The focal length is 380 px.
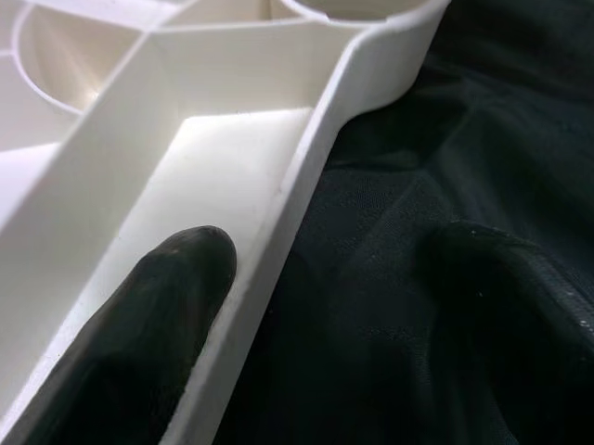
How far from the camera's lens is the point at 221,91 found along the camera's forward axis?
0.13 m

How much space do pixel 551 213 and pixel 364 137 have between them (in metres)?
0.06

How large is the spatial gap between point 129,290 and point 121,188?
0.06 metres

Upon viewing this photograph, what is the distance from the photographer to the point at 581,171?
11.1 cm

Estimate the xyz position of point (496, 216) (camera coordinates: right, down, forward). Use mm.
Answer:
(56, -1, 110)

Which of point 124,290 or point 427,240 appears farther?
point 427,240

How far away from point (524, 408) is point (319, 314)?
1.90 inches

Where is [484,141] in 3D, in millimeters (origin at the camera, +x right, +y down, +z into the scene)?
(58, -26, 120)

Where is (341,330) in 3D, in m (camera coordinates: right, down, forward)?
(0.010, 0.028, 0.095)

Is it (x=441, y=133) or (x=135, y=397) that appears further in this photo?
(x=441, y=133)

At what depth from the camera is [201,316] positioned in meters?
0.07

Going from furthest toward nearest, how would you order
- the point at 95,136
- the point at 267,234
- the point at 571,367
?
1. the point at 95,136
2. the point at 267,234
3. the point at 571,367

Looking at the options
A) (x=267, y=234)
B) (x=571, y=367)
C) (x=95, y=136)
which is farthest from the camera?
(x=95, y=136)

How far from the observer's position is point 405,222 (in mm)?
107

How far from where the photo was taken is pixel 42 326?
3.81 inches

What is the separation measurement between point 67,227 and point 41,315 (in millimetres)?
23

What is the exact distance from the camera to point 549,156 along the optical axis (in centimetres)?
11.4

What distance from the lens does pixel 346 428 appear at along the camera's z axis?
8.4 centimetres

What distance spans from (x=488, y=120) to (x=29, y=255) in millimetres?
138

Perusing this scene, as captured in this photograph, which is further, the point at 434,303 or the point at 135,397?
the point at 434,303

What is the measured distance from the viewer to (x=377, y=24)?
3.92 inches

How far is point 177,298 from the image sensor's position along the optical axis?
66 mm
